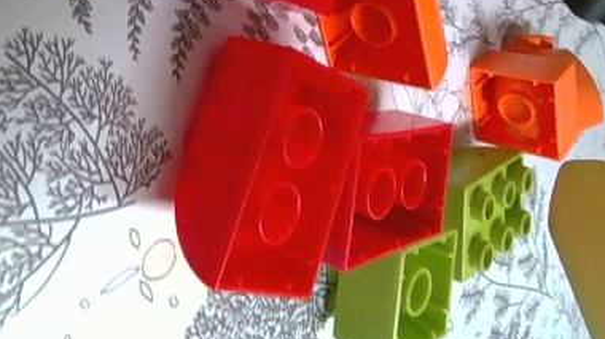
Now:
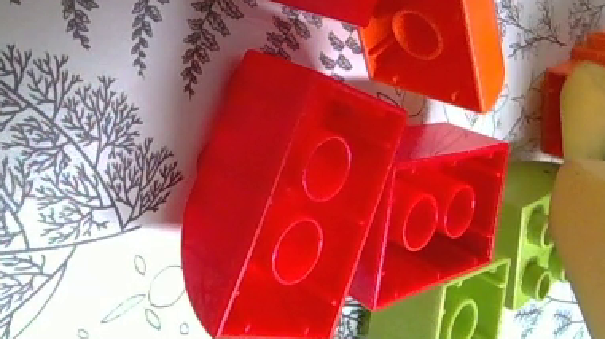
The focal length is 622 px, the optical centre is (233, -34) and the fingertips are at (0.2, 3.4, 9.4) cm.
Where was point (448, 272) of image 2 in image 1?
[406, 240]
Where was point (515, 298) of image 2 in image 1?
[462, 270]
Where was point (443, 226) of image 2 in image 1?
[400, 198]
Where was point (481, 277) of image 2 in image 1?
[434, 248]
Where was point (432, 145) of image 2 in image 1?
[387, 126]
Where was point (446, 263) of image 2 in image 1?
[405, 231]
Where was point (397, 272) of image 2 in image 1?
[364, 237]
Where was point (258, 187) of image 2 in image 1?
[245, 154]
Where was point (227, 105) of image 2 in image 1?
[210, 88]
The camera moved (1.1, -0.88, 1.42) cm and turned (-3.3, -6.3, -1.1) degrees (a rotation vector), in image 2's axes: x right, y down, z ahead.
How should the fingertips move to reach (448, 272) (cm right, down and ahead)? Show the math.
Same point in image 1: (406, 240)
Lens distortion: small
With the camera's turn undone = (406, 240) rotated by (3.3, 6.3, 1.1) degrees = (472, 211)
Shift in y = 211 - 272 = -61 px
Pixels from centre = 211 - (-34) = 245 px
Depth = (focal length * move down - pixels from centre * move ahead) / shift = (622 * (-0.88) - 245 * 1.42) / (-61) = (-547.36 - 347.9) / (-61) = -895.26 / (-61) = 14.7 cm
Right of the camera = (x - centre x) * depth / focal length = (448 - 233) * 14.7 / 622 = 5.1 cm
Down from the camera = (y - centre y) * depth / focal length = (272 - (-34)) * 14.7 / 622 = 7.2 cm
From the fingertips = (right, down, depth) - fingertips = (5.1, 7.2, 14.7) - (0.2, 3.4, 9.4) = (4.9, 3.8, 5.3) cm
Between the fingers? no
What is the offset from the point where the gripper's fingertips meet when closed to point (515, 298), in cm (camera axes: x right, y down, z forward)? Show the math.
Same point in image 1: (462, 270)
Lens distortion: small
With the camera's turn undone = (462, 270) rotated by (3.3, 6.3, 1.1) degrees = (530, 245)
Shift in y = 245 - 298 = -53 px
Pixels from centre = 245 - (-34) = 279 px
Depth = (focal length * move down - pixels from centre * move ahead) / shift = (622 * (-0.88) - 279 * 1.42) / (-53) = (-547.36 - 396.18) / (-53) = -943.54 / (-53) = 17.8 cm
Right of the camera ~ 8.2 cm
Down from the camera ~ 9.6 cm
From the fingertips = (right, down, depth) - fingertips = (8.2, 9.6, 17.8) - (0.2, 3.4, 9.4) = (8.0, 6.2, 8.4) cm
Between the fingers? no
